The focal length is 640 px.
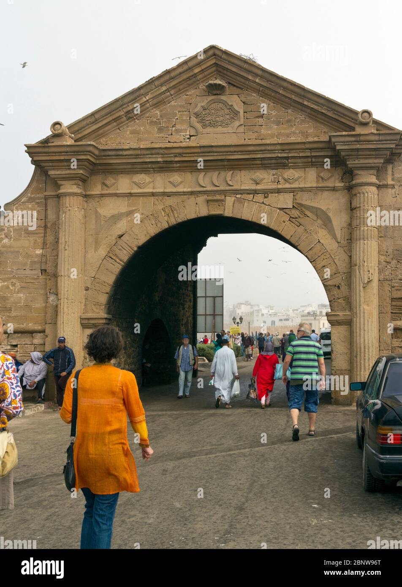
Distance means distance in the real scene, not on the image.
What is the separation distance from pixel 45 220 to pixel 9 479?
30.5 feet

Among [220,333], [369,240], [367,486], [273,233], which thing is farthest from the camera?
[220,333]

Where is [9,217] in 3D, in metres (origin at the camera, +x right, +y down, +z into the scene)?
(-4.02, -1.59, 13.37)

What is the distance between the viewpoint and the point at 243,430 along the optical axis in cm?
950

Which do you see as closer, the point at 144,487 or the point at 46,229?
the point at 144,487

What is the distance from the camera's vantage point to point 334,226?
489 inches

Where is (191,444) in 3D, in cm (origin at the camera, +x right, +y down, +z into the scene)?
(-13, 201, 852)

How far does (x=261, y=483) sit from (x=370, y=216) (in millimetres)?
7133

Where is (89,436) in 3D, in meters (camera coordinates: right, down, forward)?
(-0.66, 0.85, 3.79)

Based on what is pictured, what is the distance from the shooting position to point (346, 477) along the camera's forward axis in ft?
21.1

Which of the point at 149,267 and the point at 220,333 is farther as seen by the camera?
the point at 220,333

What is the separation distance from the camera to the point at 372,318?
38.9ft

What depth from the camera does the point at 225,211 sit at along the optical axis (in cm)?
1276

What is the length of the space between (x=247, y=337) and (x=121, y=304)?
2043 centimetres

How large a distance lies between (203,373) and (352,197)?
12166 mm

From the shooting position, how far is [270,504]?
5.50 meters

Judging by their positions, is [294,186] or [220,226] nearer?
[294,186]

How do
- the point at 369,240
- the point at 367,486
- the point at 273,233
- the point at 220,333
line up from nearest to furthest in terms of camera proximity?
the point at 367,486 → the point at 369,240 → the point at 273,233 → the point at 220,333

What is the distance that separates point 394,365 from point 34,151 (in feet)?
29.6

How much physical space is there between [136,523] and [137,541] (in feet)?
1.48

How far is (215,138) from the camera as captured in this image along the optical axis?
12.8 meters

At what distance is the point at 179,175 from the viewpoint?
1295 centimetres

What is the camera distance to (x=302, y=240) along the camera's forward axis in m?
12.5
